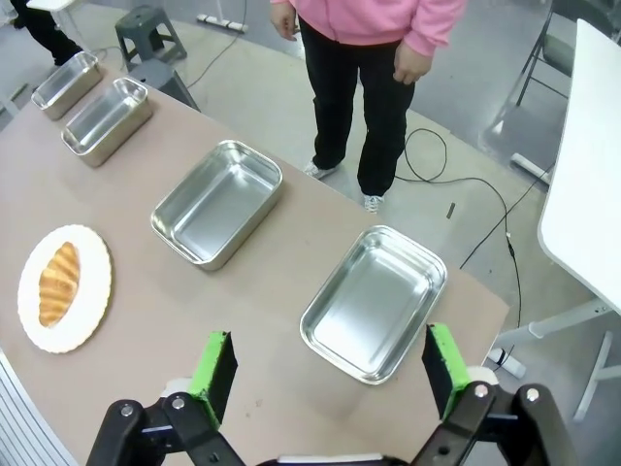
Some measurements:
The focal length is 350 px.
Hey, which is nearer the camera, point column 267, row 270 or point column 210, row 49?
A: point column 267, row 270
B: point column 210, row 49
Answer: A
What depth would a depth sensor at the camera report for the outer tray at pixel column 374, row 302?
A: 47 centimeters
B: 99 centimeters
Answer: A
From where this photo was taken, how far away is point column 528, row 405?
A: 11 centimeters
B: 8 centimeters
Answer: B
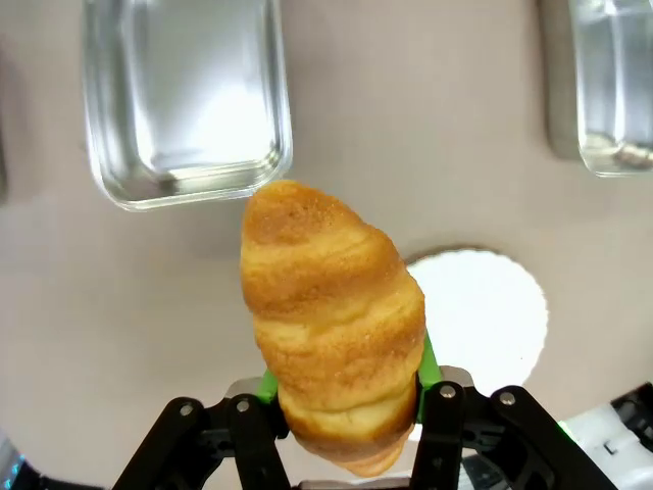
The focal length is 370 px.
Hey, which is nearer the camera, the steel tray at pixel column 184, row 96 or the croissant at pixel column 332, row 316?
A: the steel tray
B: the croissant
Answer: B
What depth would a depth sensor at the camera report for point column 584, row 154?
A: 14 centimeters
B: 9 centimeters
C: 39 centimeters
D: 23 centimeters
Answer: D
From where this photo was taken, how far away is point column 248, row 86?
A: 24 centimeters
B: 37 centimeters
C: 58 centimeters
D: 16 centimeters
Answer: A
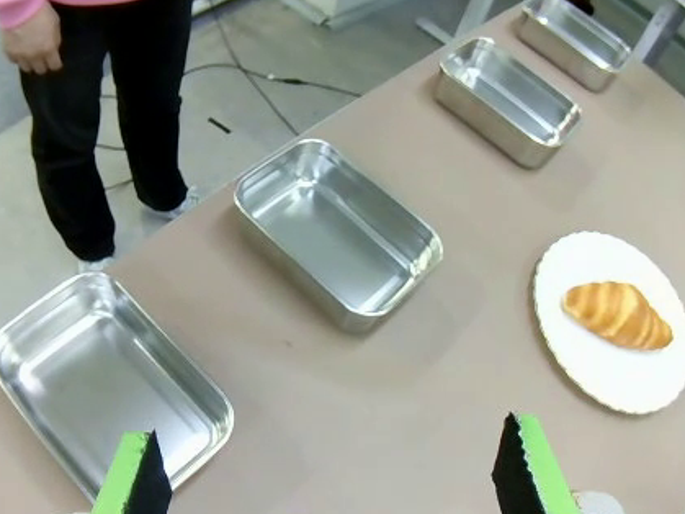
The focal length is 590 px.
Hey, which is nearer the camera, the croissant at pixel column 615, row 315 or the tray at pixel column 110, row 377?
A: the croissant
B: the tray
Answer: B
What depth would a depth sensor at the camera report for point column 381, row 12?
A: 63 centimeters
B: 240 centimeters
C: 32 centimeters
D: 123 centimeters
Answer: B
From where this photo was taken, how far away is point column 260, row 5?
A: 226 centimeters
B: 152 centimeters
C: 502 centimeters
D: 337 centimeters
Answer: A
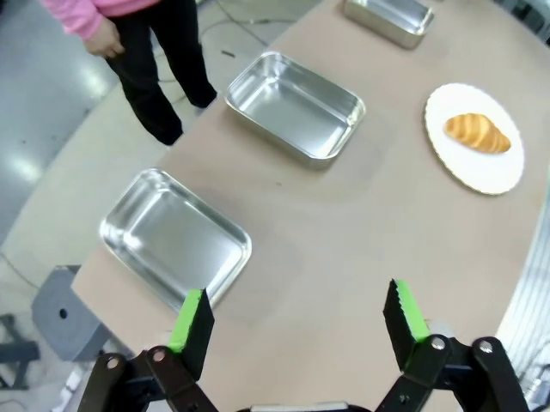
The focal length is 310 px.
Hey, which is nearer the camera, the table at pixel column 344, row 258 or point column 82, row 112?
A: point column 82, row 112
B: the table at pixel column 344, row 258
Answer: B
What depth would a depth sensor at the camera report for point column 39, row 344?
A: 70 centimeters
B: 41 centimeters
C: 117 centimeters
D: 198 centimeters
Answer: C
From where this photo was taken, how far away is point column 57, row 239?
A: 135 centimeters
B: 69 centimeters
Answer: A
